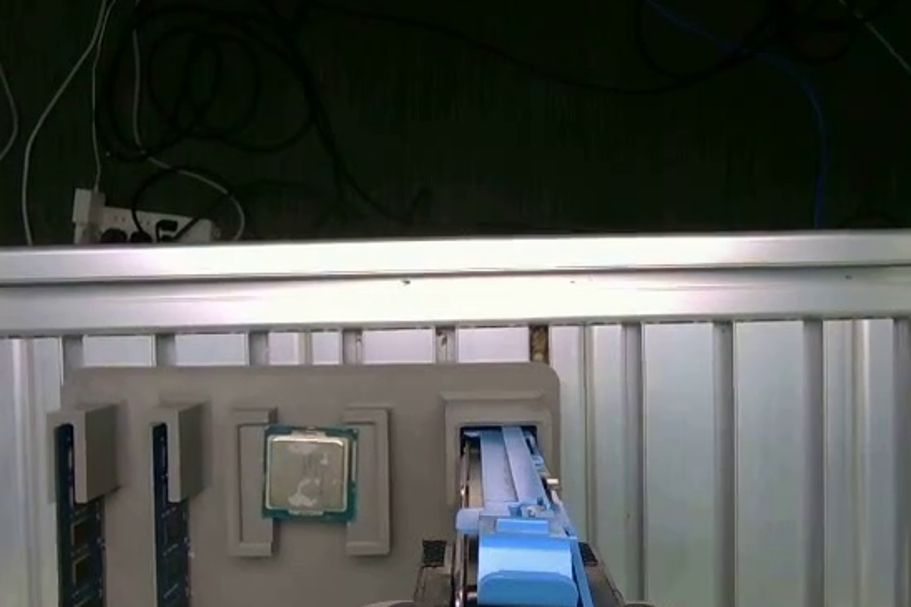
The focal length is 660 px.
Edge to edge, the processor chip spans 1.4 inches.
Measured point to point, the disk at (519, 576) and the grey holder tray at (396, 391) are 6.2 inches apart.
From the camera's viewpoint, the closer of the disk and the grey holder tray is the disk.
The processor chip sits 10.3 inches from the camera.
